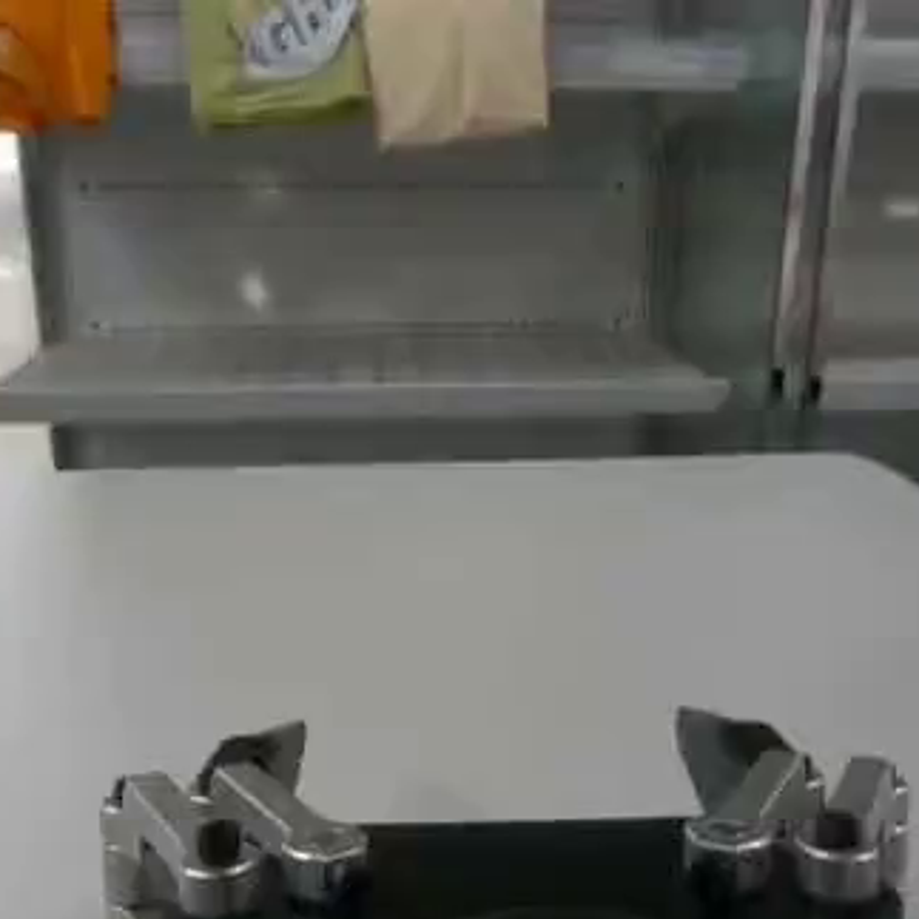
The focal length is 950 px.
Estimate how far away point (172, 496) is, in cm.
53.2
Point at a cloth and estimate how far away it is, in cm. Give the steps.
Location: (459, 86)
Edges: (371, 73), (547, 73)
Apparent size = 547 - 371 = 176 px
True size ≈ 18.8 cm
Distance = focal length × true size / apparent size = 950 × 18.8 / 176 = 101.5 cm
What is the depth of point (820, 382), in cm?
104.0
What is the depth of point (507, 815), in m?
0.265
